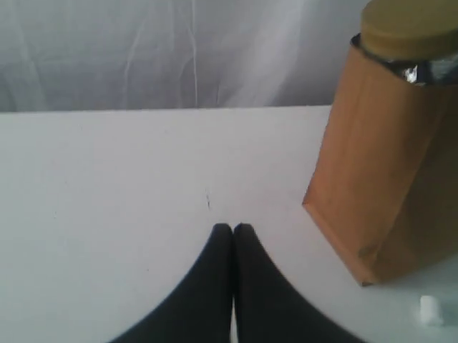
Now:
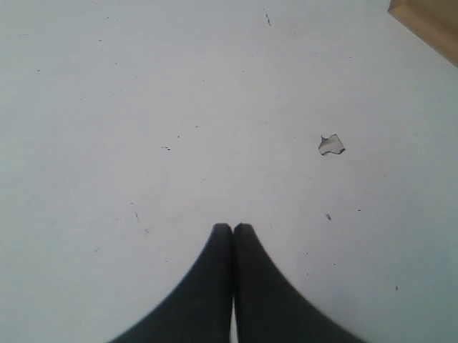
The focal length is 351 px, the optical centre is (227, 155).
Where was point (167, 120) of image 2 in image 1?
[109, 315]
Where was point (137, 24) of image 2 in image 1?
[90, 196]
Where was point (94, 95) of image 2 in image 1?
[42, 281]
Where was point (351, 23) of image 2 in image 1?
[270, 213]
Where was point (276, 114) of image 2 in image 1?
hidden
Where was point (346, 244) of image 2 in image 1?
out of view
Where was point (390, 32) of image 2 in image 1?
[299, 226]
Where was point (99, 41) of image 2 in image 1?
[54, 214]
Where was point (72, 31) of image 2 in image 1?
[28, 199]
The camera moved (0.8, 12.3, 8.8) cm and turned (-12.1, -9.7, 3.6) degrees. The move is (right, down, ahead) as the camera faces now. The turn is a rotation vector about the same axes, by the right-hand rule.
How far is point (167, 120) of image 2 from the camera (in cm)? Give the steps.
Same point in image 1: (109, 315)
Lens distortion: small
Corrected for the turn = (109, 315) rotated by (12.1, 9.7, -3.6) degrees = (185, 232)
Parallax in y = 232 - 120 = 112 px
Pixels from centre = 232 - 155 = 77 px
Depth = (focal length * move down - pixels from centre * move ahead) / parallax = (351 * 12.3 - 77 * 8.8) / 112 = (4317.3 - 677.6) / 112 = 3639.7 / 112 = 32.5 cm
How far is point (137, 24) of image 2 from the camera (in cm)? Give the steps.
Same point in image 1: (90, 196)
Lens distortion: small
Corrected for the turn = (90, 196) rotated by (12.1, 9.7, -3.6) degrees = (156, 128)
Parallax in y = 128 - 24 = 104 px
Pixels from centre = 128 - 155 = -27 px
Depth = (focal length * move down - pixels from centre * move ahead) / parallax = (351 * 12.3 - (-27) * 8.8) / 104 = (4317.3 - (-237.6)) / 104 = 4554.9 / 104 = 43.8 cm
